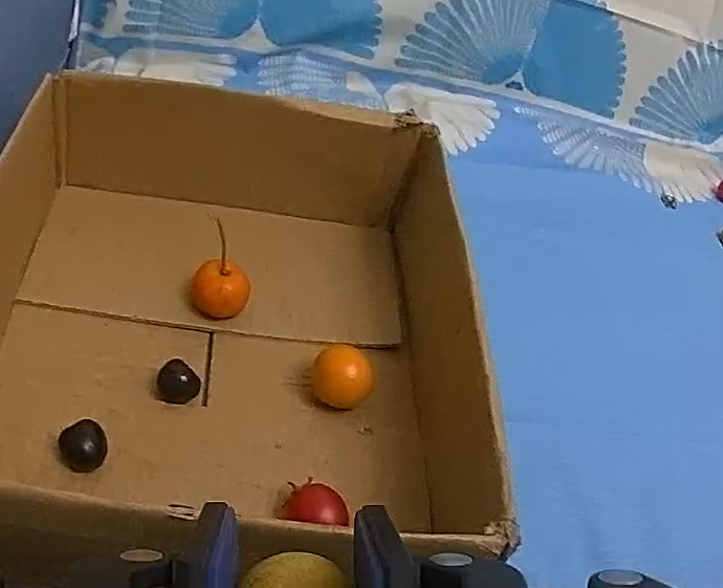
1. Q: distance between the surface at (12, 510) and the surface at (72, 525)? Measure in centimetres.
around 2.6 cm
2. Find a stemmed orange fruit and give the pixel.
(218, 286)
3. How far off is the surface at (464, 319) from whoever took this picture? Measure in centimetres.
around 43.4 cm
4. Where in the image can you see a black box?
I'd need a view that shows the black box, and this one doesn't.
